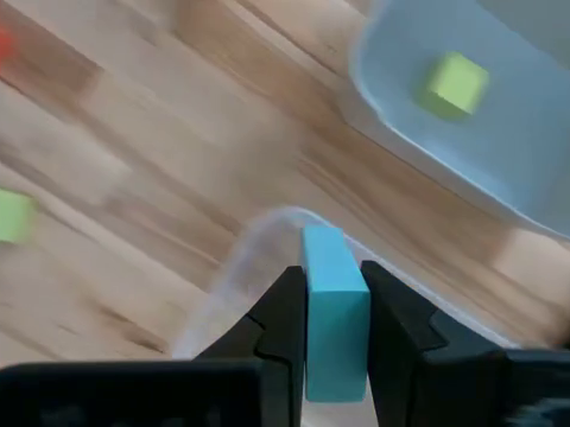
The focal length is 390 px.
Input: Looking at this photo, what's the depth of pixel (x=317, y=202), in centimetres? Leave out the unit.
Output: 27.5
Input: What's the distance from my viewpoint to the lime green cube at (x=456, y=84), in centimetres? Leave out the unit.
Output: 24.6
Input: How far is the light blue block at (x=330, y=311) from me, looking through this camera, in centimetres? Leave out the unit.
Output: 8.5
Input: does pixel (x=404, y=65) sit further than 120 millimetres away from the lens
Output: yes
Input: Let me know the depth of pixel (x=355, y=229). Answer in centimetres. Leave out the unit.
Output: 27.9
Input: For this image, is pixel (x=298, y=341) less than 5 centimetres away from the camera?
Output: no
